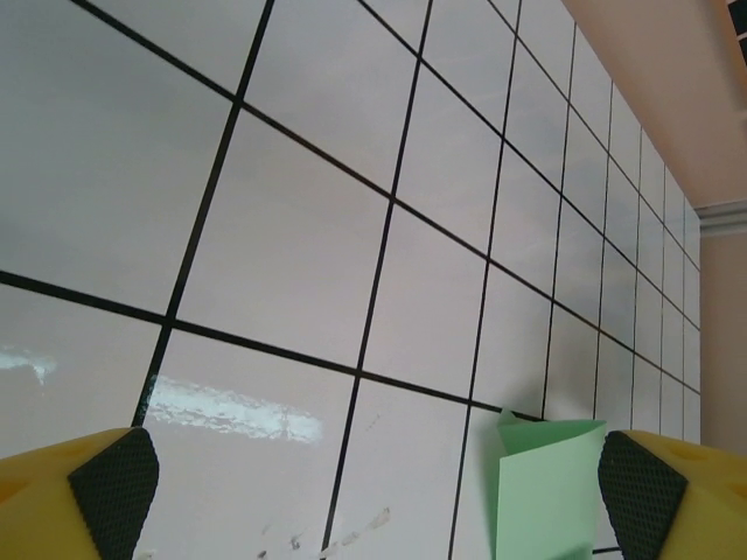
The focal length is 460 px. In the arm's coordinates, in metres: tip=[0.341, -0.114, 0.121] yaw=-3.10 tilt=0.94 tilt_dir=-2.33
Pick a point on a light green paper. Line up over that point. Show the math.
Light green paper: at (549, 487)
Spot straight below the gripper: (168, 403)
Gap right in the image ≈ 0.240 m
Gap up in the image ≈ -0.071 m
Image right, in the arm's axes = (cos(yaw), sin(yaw)) = (cos(-3.10), sin(-3.10)) = (-0.999, -0.042)
Image up, in the arm's axes = (-sin(yaw), cos(yaw)) = (0.042, -0.999)
Move = gap right × image right + gap up × image up = 0.240 × (-0.999, -0.042) + (-0.071) × (0.042, -0.999) = (-0.243, 0.061) m
Goal = tip + move = (0.341, -0.114) + (-0.243, 0.061) = (0.098, -0.053) m
Length of the move = √((-0.243)² + 0.061²) = 0.251 m
Already lined up (within 0.02 m)? 0.251 ≥ 0.02, so no
